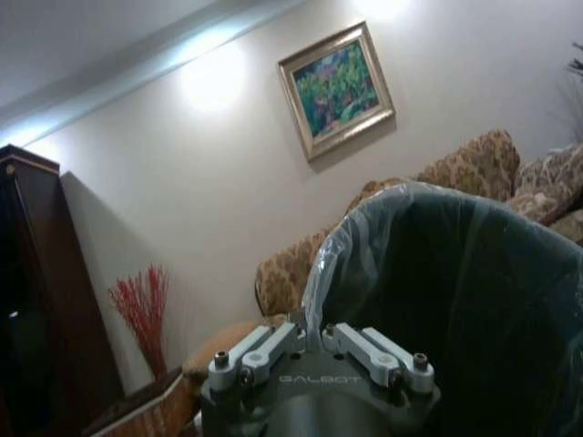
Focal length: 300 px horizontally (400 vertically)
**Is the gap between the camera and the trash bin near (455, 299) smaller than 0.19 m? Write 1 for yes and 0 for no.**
0

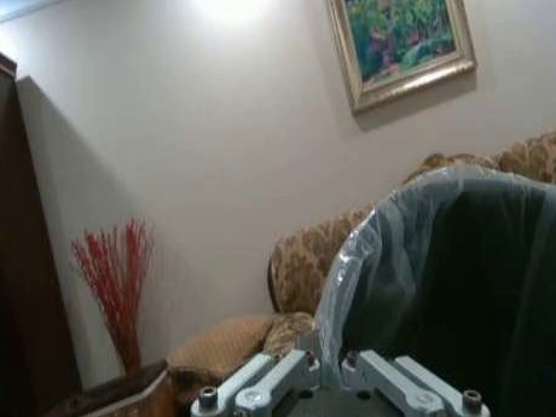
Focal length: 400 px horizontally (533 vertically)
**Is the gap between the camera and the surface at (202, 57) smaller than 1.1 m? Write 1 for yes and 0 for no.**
0

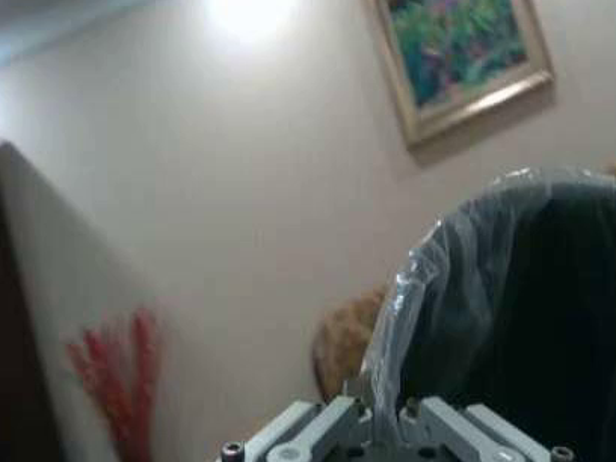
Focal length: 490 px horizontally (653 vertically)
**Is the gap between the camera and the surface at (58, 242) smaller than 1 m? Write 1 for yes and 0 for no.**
0

